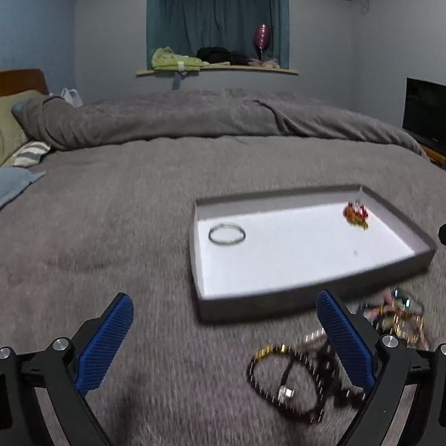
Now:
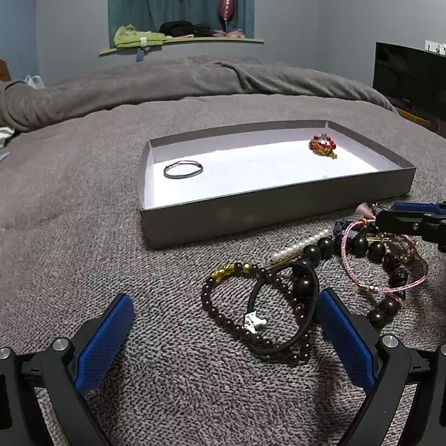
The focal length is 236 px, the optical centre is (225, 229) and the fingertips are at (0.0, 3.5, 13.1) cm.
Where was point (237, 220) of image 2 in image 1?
[279, 307]
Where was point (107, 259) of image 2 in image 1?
[165, 332]
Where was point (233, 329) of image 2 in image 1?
[269, 398]
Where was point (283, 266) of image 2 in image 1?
[311, 349]
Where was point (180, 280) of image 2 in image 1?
[229, 356]
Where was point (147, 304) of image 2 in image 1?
[203, 377]
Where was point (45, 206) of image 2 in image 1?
[90, 252]
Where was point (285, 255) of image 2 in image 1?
[314, 337]
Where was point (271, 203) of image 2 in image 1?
[310, 295]
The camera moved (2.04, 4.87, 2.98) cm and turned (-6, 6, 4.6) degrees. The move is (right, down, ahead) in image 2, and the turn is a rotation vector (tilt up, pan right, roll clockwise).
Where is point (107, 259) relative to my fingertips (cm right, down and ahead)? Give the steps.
Match in image 1: (165, 332)
Lens distortion: too large to triangulate
Estimated depth: about 15.3 cm
Right of the camera: about -8.5 cm
Down from the camera: about 2.2 cm
From the fingertips = (right, down, depth) - fingertips = (-8.5, 2.2, 15.3) - (0.0, 3.5, 13.1) = (-8.5, -1.3, 2.2) cm
If I closed now, would that point be between the fingertips? no
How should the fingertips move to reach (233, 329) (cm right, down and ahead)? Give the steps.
Match in image 1: (269, 398)
Lens distortion: too large to triangulate
Estimated depth: about 11.2 cm
Right of the camera: about 0.4 cm
Down from the camera: about 5.1 cm
From the fingertips = (right, down, depth) - fingertips = (0.4, 5.1, 11.2) - (0.0, 3.5, 13.1) = (0.4, 1.6, -1.9) cm
If I closed now, would that point be between the fingertips? maybe
